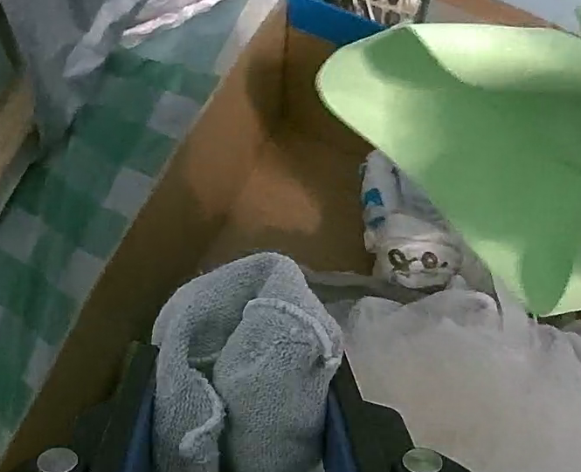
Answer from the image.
The depth gap between the bunched grey towel at (x=239, y=402) and the farther open cardboard box at (x=231, y=123) is 148mm.
The direct distance between the small white soft toy at (x=414, y=245) and the open cardboard box at (x=231, y=123) works out to 100mm.
Between the small white soft toy at (x=414, y=245) and pixel (x=390, y=8), the one closer to the camera is the small white soft toy at (x=414, y=245).
The distance from the camera to pixel (x=155, y=276) is 234mm.
Pixel (x=19, y=4) sits 217mm from the camera.
Of pixel (x=403, y=331) and pixel (x=151, y=441), the camera is closer to pixel (x=151, y=441).
The image puts pixel (x=321, y=352) at a depth of 98mm.
